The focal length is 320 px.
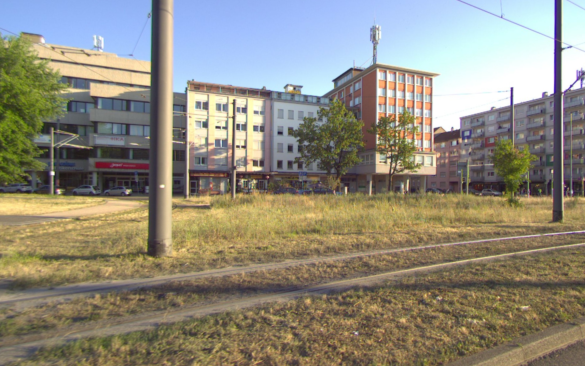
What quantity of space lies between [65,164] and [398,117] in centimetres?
5665

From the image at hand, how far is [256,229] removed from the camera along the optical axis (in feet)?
31.6

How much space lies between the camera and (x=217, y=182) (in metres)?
54.3

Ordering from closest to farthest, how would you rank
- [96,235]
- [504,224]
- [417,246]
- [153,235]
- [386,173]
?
[153,235] → [417,246] → [96,235] → [504,224] → [386,173]

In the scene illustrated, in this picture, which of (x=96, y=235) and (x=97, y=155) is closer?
(x=96, y=235)

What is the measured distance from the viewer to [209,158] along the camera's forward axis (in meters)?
53.7

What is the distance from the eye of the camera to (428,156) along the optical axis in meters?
61.2

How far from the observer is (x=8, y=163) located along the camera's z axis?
33069 mm

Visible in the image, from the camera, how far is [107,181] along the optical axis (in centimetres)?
5893

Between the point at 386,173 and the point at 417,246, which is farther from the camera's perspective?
the point at 386,173

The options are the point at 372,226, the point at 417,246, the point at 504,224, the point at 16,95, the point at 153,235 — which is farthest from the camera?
the point at 16,95

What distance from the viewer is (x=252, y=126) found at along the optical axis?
61.4 meters

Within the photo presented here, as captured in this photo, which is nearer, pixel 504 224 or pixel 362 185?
pixel 504 224

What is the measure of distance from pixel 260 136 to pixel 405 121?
24.4m

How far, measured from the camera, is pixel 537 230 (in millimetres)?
10512

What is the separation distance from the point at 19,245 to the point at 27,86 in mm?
35102

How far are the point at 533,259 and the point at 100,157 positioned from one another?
59541 mm

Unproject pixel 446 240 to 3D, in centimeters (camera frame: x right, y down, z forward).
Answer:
(402, 144, 830)

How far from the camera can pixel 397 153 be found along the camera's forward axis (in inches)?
1933

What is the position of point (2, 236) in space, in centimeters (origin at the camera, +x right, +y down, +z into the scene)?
(-775, 137, 870)

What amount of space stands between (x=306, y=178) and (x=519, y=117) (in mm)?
54204

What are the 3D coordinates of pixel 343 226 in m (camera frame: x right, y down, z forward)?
(1.74, 1.41, 10.83)

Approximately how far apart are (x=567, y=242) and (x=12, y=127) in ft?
144
